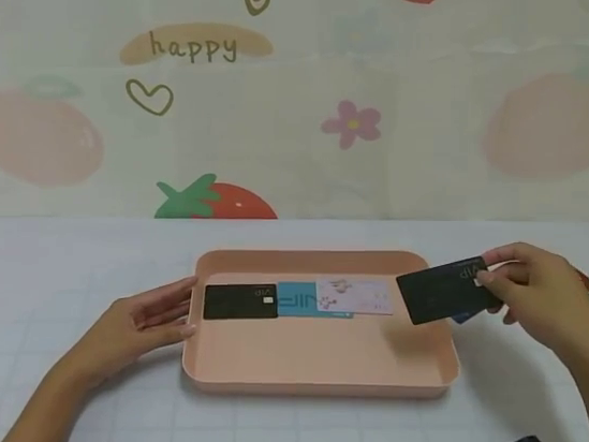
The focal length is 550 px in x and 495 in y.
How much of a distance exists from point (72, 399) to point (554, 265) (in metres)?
0.452

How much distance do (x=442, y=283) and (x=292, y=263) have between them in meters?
0.197

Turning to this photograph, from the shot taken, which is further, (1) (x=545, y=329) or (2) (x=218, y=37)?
(2) (x=218, y=37)

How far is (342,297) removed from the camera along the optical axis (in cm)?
66.9

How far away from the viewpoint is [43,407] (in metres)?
0.488

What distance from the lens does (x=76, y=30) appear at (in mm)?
546

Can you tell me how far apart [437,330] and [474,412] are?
0.311 ft

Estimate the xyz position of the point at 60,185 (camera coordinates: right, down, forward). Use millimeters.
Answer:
(-315, -53, 711)

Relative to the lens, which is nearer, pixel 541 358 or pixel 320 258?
pixel 541 358

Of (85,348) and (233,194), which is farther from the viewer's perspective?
(233,194)

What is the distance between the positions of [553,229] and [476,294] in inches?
10.23

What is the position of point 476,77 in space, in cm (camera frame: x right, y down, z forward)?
(19.6, -17.4, 61.2)

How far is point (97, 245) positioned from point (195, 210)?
141 mm

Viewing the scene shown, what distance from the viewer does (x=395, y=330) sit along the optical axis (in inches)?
24.91

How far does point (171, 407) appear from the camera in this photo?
55.8cm

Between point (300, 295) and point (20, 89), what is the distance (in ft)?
1.383

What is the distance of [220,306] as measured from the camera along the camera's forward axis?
0.649 metres

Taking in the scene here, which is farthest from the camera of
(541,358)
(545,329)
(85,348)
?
(541,358)

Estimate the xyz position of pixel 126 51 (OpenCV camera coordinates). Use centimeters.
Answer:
(-18.1, -20.3, 56.5)

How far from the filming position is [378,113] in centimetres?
65.0

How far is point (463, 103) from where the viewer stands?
639mm

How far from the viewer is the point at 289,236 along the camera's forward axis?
28.41 inches

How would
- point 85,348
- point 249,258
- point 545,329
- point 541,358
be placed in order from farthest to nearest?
point 249,258
point 541,358
point 85,348
point 545,329
